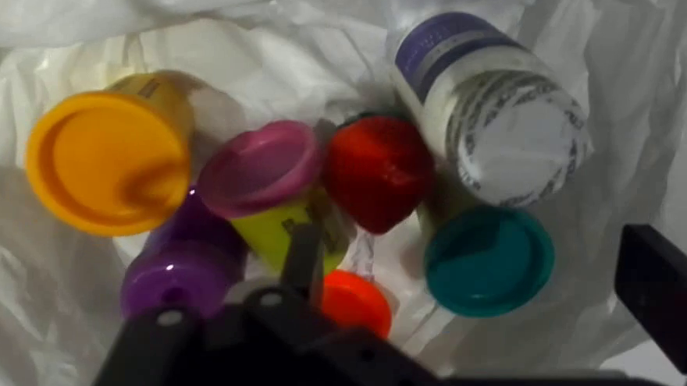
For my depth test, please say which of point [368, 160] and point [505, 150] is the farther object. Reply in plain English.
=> Between point [368, 160] and point [505, 150], the one lying at greater depth is point [368, 160].
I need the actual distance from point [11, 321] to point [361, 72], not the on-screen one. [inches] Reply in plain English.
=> Straight-line distance, point [11, 321] to point [361, 72]: 6.0 in.
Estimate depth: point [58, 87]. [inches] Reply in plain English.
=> The range from the camera to point [58, 87] is 8.7 in.
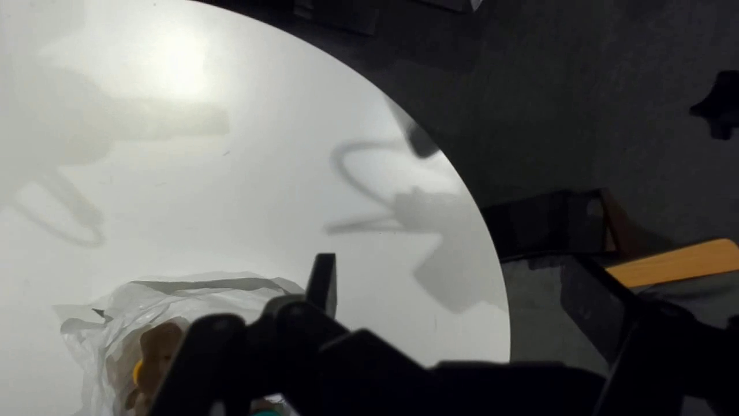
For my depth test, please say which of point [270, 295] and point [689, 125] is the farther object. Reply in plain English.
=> Between point [270, 295] and point [689, 125], the one lying at greater depth is point [689, 125].
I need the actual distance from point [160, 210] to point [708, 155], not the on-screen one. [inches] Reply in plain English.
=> Straight-line distance, point [160, 210] to point [708, 155]: 68.9 in.
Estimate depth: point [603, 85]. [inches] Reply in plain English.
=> The range from the camera to point [603, 85] is 53.6 in.
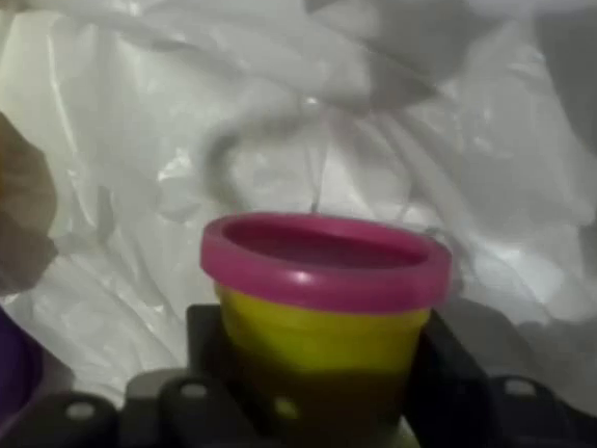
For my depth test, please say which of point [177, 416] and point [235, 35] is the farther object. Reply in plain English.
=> Between point [177, 416] and point [235, 35], the one lying at greater depth is point [235, 35].
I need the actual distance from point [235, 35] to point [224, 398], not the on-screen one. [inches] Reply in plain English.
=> Straight-line distance, point [235, 35] to point [224, 398]: 2.9 in.
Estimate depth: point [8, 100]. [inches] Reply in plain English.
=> The range from the camera to point [8, 100] is 7.1 in.
